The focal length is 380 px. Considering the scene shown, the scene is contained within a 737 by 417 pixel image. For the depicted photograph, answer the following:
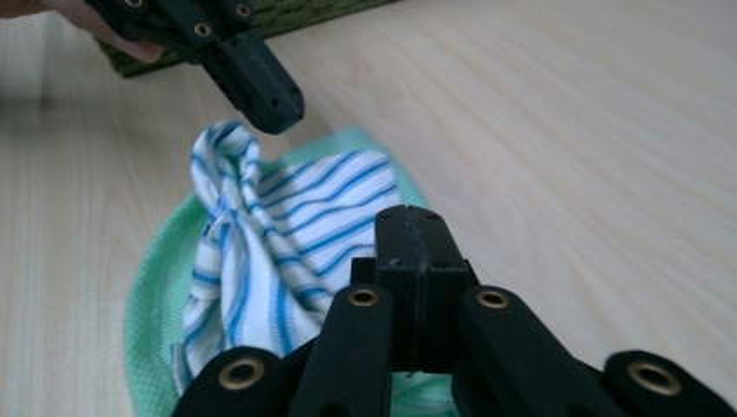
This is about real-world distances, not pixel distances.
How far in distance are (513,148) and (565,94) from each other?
2.70 inches

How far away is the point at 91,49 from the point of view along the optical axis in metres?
0.316

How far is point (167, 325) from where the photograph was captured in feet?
0.529

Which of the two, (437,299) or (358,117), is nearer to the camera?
(437,299)

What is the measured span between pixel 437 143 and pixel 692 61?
0.210 m

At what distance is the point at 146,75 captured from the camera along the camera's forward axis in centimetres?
28.8

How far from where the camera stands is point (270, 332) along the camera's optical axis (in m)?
0.108

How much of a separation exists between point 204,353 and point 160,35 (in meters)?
0.121

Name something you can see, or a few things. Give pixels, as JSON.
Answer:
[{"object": "peak", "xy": [221, 148]}]

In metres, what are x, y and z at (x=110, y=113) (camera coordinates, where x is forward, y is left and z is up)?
(0.260, 0.179, 0.065)

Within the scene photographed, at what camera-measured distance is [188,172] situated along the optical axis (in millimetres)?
222

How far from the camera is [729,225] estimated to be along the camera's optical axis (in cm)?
18.9

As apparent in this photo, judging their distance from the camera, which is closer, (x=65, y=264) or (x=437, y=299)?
(x=437, y=299)

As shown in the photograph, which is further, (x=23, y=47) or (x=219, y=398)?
(x=23, y=47)

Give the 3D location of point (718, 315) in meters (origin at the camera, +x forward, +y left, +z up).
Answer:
(0.162, -0.151, -0.046)

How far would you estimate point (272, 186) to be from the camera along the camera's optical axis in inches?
7.80

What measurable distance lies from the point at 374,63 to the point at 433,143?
0.094 m

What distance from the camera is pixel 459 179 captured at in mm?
211
